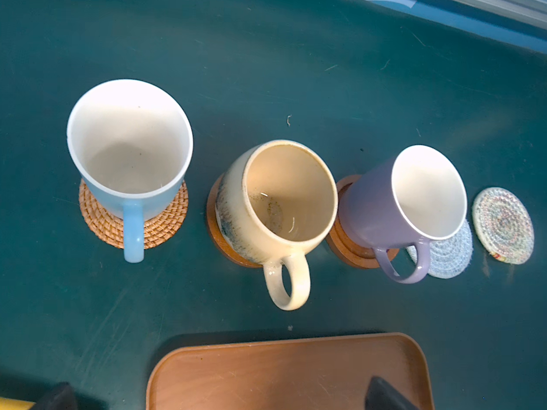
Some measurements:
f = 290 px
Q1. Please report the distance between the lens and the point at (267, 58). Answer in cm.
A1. It's 39.1 centimetres away.

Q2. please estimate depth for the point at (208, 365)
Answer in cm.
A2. 26.4 centimetres.

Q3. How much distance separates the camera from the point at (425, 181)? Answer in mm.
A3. Around 344 millimetres.

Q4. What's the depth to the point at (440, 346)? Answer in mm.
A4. The depth is 386 millimetres.

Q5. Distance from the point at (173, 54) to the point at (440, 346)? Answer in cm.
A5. Straight line: 45.5 centimetres.

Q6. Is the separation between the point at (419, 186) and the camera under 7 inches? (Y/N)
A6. N

